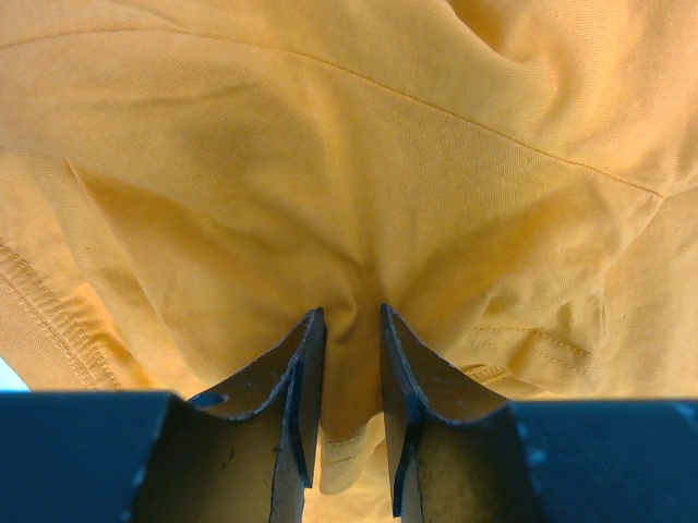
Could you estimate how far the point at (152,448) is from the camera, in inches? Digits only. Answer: 1.3
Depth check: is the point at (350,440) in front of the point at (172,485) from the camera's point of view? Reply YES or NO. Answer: NO.
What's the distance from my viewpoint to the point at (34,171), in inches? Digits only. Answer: 4.8
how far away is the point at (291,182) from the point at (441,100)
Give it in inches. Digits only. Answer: 1.9
